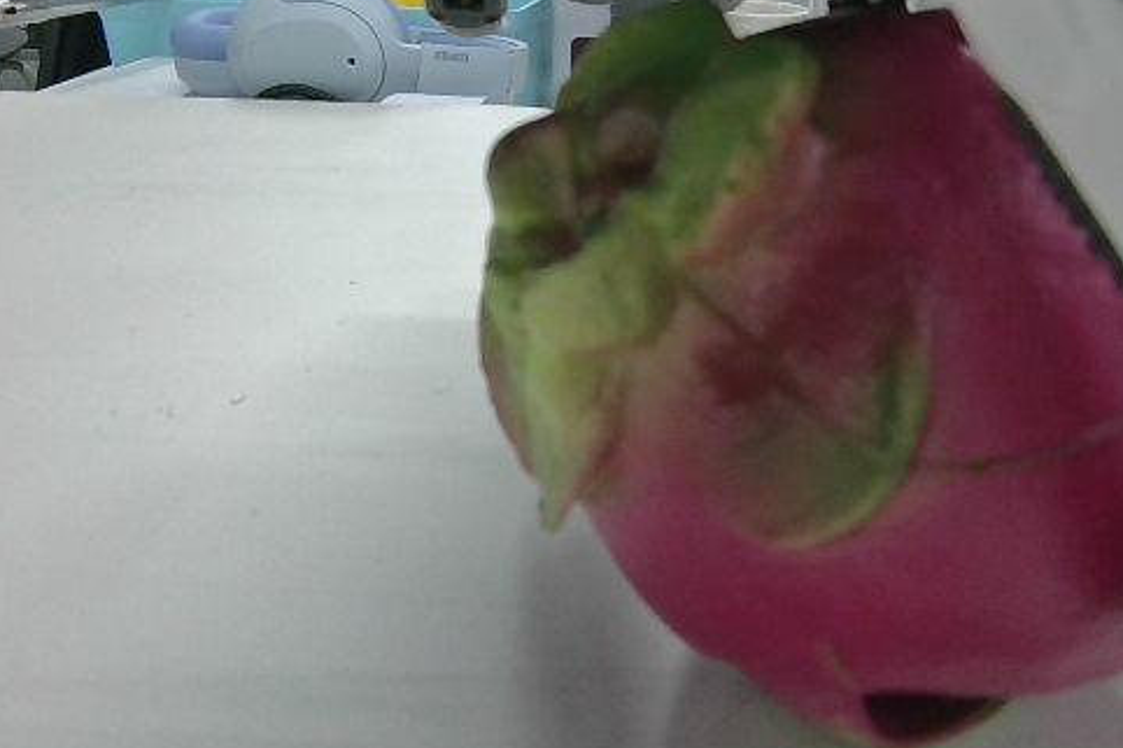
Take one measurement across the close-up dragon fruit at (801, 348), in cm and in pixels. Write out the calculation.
Physical size ~ 8.9 cm
Edge pixels: (607, 34), (1017, 695)
Size in the image = sqrt((1017 - 607)**2 + (695 - 34)**2) = 778 px
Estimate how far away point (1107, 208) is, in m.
0.081
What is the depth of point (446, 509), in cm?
22.1
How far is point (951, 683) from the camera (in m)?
0.125
